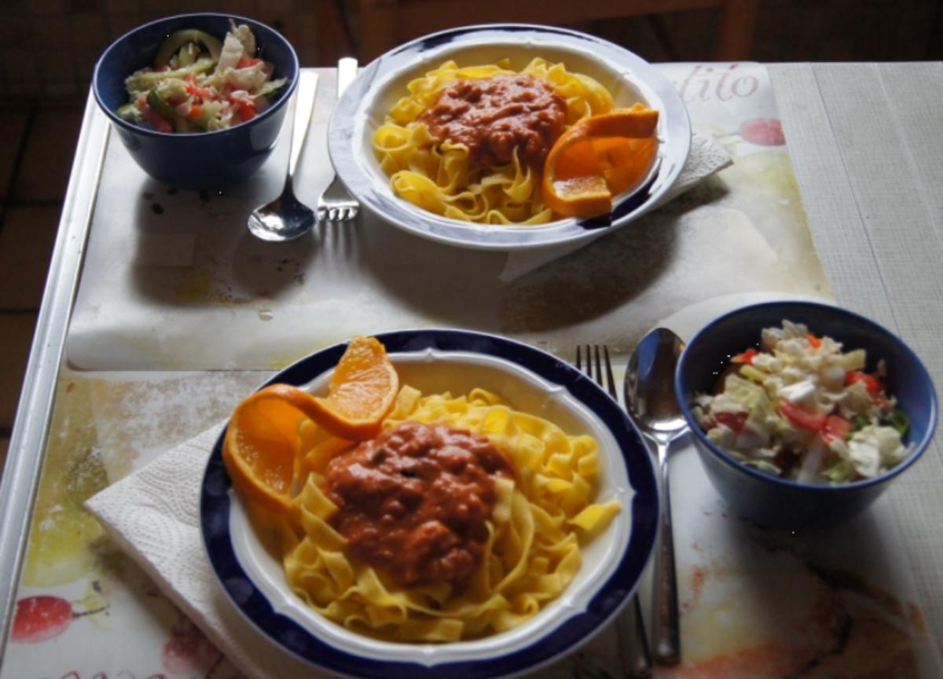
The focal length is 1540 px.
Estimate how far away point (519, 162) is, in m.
0.949
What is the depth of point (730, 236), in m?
0.939
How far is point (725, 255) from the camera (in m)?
0.926
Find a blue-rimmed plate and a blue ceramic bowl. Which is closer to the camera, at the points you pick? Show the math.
Blue-rimmed plate: at (520, 53), depth: about 105.5 cm
Blue ceramic bowl: at (778, 490), depth: about 72.4 cm
Comparison: 72.4 < 105.5
Answer: blue ceramic bowl
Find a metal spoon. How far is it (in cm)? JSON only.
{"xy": [660, 430], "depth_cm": 80.7}
